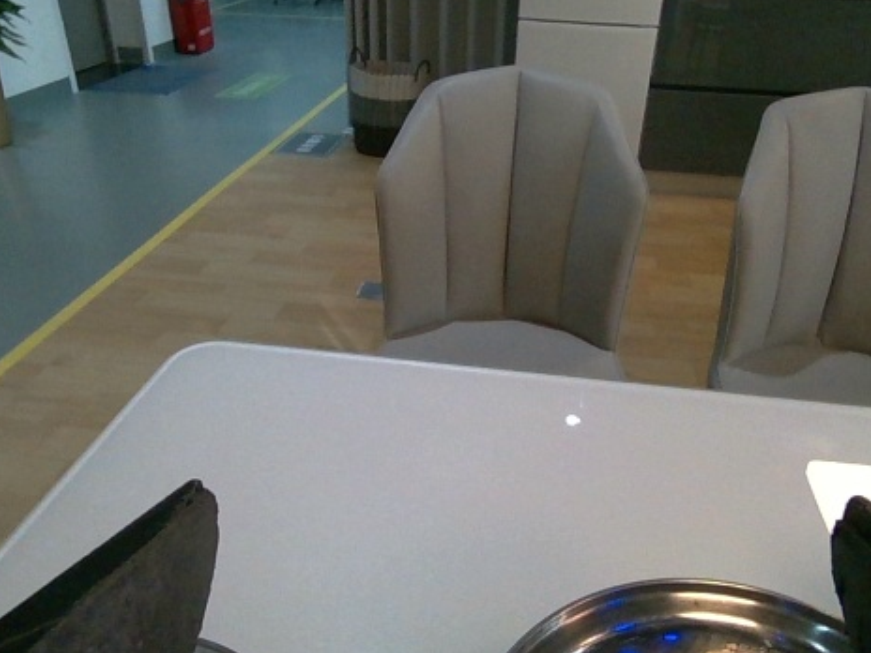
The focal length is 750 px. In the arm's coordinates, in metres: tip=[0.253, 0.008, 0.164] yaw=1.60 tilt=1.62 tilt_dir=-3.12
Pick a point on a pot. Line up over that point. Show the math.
Pot: at (680, 595)
Spot straight below the gripper: below the image
Offset right in the image ~ 0.111 m
Offset up in the image ~ 0.192 m
Image right, in the arm's axes = (cos(yaw), sin(yaw)) = (cos(1.60), sin(1.60)) = (-0.029, 1.000)
Image up, in the arm's axes = (-sin(yaw), cos(yaw)) = (-1.000, -0.029)
Move = offset right * image right + offset up * image up = 0.111 * (-0.029, 1.000) + 0.192 * (-1.000, -0.029) = (-0.195, 0.105) m
New position = tip + move = (0.253, 0.008) + (-0.195, 0.105) = (0.058, 0.113) m
Distance to move = sqrt((-0.195)**2 + 0.105**2) = 0.221 m
Already lined up (within 0.02 m)? 0.221 >= 0.02, so no
